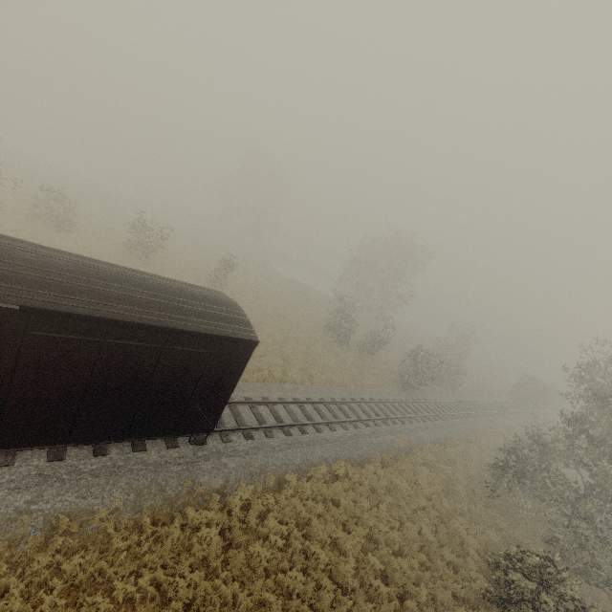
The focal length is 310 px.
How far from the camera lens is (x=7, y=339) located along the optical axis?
19.3 feet

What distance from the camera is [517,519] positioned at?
1736 centimetres

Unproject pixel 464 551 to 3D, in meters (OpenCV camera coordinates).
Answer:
(6.82, 10.56, 13.18)

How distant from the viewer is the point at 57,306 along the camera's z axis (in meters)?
6.16

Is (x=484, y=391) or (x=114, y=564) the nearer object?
(x=114, y=564)

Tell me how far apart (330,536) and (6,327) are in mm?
11504

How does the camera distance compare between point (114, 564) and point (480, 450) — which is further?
point (480, 450)

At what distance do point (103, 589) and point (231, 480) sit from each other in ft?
13.6

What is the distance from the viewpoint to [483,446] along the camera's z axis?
24875 mm

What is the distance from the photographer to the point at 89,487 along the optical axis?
8.17m

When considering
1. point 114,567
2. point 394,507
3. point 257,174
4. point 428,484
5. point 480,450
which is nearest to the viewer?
point 114,567

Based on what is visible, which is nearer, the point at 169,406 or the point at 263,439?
the point at 169,406

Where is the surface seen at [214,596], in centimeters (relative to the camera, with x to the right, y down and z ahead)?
(-227, 720, 759)

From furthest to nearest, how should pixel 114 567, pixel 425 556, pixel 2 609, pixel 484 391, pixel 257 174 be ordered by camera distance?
pixel 257 174
pixel 484 391
pixel 425 556
pixel 114 567
pixel 2 609

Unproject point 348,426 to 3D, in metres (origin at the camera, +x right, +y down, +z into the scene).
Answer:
(2.36, 6.70, 16.94)

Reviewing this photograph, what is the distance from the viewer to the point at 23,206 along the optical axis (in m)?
23.9

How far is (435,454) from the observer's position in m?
19.3

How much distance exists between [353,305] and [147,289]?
26496mm
